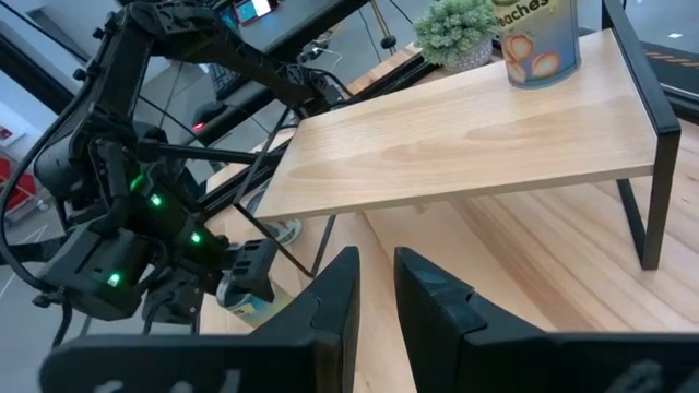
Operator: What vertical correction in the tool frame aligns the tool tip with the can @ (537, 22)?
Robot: Just 3.7 in up.
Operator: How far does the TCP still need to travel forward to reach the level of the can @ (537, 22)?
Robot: About 9.9 in along the axis.
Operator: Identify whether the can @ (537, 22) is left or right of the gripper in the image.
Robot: I'd say right.
